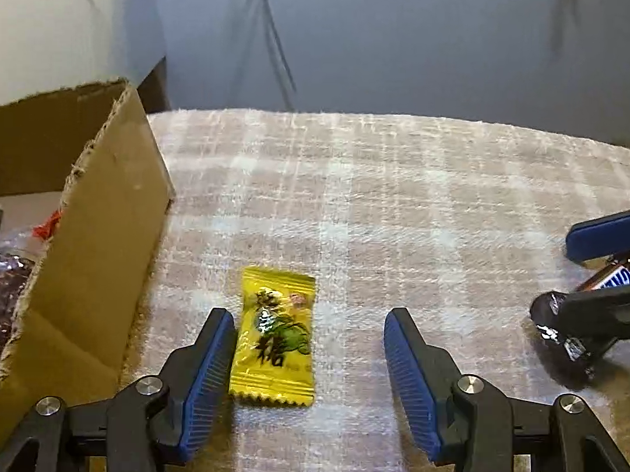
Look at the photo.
the yellow packet near column 271, row 366 grasp width: 24 millimeters
distance camera to the yellow packet near column 271, row 366: 109 millimeters
the brown cardboard box near column 93, row 293 depth (from camera): 93 millimeters
